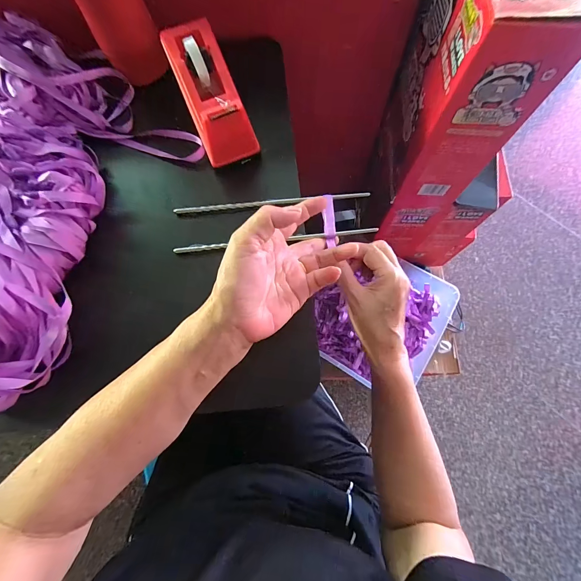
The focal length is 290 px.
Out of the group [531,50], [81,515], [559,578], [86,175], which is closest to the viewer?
[81,515]

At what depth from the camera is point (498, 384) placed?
39.49 inches

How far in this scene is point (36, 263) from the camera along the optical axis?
289 millimetres

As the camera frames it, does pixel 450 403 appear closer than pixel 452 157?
No

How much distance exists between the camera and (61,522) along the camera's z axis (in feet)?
0.703

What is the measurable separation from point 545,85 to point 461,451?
1010 mm

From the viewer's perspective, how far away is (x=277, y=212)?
223mm

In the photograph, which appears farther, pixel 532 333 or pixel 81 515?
pixel 532 333

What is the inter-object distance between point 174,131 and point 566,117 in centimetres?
186.1

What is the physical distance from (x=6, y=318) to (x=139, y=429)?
0.167 metres

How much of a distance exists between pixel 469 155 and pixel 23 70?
1.859 ft

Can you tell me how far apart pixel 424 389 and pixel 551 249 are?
77.2 cm

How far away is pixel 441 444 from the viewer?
0.950 meters

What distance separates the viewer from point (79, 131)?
0.366 m

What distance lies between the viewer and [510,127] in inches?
14.41

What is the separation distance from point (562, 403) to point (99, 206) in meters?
1.387

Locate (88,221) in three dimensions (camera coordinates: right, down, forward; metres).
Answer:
(-0.222, -0.075, 0.324)

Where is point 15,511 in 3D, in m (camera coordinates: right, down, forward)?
(-0.194, 0.156, 0.208)

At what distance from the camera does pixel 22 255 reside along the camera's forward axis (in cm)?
28.5

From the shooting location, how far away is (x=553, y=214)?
1207 mm

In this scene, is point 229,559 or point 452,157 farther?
point 452,157

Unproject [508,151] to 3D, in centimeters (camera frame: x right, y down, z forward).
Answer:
(97.9, -62.6, 132.5)

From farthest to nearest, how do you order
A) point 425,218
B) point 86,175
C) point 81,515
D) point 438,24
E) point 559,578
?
point 559,578
point 425,218
point 438,24
point 86,175
point 81,515
